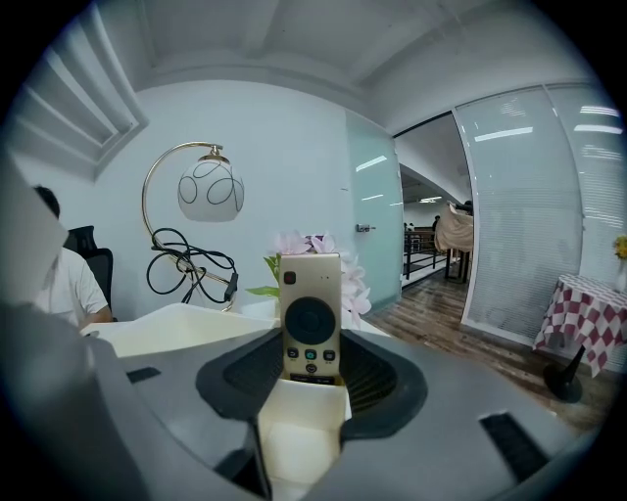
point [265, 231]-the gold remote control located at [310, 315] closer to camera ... the gold remote control located at [310, 315]
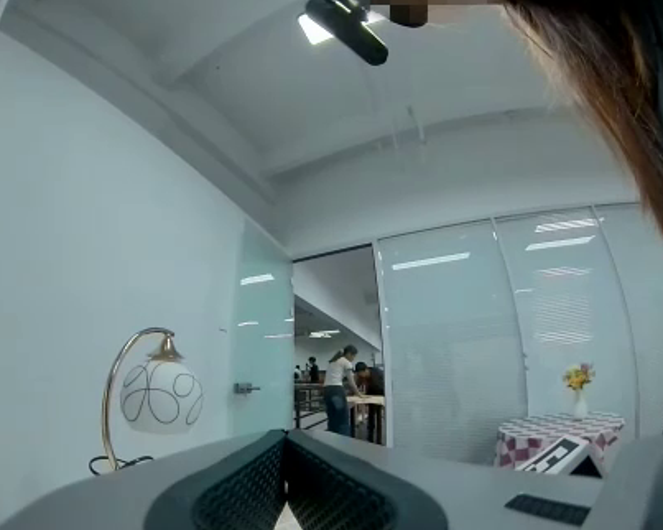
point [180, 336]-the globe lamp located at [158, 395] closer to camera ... the globe lamp located at [158, 395]
